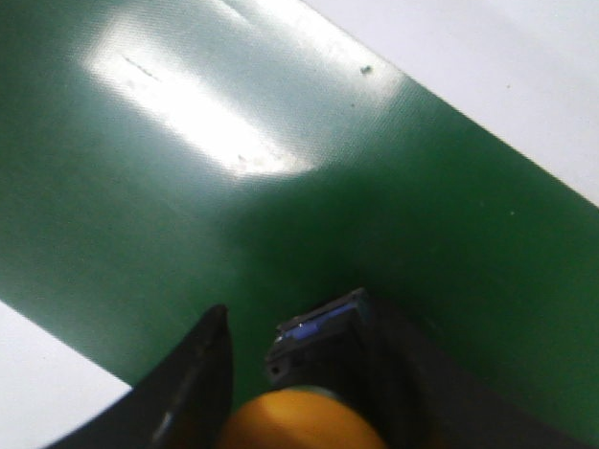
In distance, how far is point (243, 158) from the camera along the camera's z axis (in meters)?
0.158

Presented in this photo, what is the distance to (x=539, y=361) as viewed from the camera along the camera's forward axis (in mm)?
170

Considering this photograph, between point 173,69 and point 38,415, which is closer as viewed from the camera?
point 173,69

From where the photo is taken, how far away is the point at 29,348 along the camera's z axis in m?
0.229

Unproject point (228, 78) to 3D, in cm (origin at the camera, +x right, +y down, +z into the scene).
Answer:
(-2.4, -4.8, 15.5)

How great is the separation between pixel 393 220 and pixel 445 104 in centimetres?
4.3

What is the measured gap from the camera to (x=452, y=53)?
0.233 m

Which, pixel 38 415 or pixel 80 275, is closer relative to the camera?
pixel 80 275

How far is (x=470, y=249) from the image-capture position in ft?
0.536

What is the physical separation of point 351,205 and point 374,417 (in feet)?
0.251

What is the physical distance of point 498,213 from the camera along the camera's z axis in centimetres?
16.2

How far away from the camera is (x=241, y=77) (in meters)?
0.155

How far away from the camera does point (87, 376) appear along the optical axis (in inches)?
9.08

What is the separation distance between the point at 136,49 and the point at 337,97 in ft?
0.222

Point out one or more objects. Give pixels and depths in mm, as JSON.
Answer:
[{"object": "yellow button", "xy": [304, 419], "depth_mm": 87}]

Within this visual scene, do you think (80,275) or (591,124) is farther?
(591,124)

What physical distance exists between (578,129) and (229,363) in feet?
0.707

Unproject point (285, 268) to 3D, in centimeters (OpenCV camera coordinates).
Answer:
(-0.5, 1.5, 16.4)
